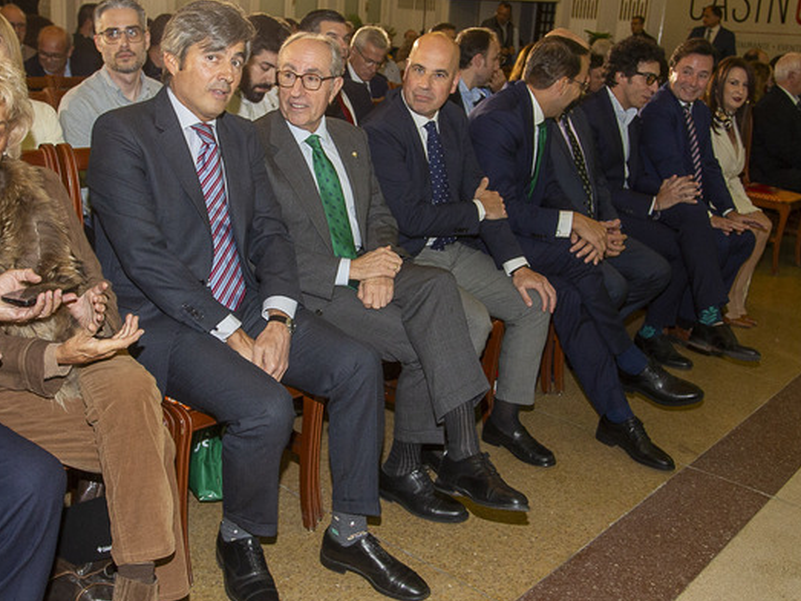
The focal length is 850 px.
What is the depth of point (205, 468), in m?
2.576
